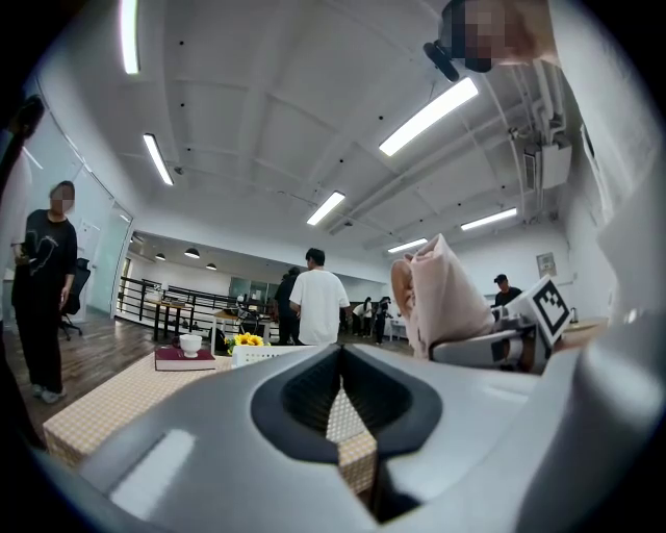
(1) How far is point x=337, y=199 from where the picture was taken?
A) 4.36 meters
B) 7.91 meters
C) 1.32 meters
D) 2.40 meters
Solution: D) 2.40 meters
(2) I want to know how far point x=286, y=221 is from the camera.
A) 13.97 meters
B) 4.23 meters
C) 7.69 meters
Solution: B) 4.23 meters
(3) How far is point x=301, y=178 from where the picture was taken?
A) 5.32 meters
B) 3.06 meters
C) 9.25 meters
Solution: B) 3.06 meters
(4) whats closer to the camera point x=203, y=253 or point x=338, y=200
A) point x=338, y=200
B) point x=203, y=253
Solution: A) point x=338, y=200
(5) From where this photo was taken, how far away is point x=219, y=269?
A) 5.02 meters
B) 8.85 meters
C) 2.85 meters
D) 15.61 meters
Solution: A) 5.02 meters
(6) Estimate the camera's range to point x=203, y=278.
A) 4.67 meters
B) 1.22 meters
C) 2.39 meters
Solution: A) 4.67 meters
(7) Based on this photo, what's the distance between point x=203, y=278 and point x=338, y=200?
A) 5.51 meters
B) 2.96 meters
C) 10.26 meters
Solution: A) 5.51 meters
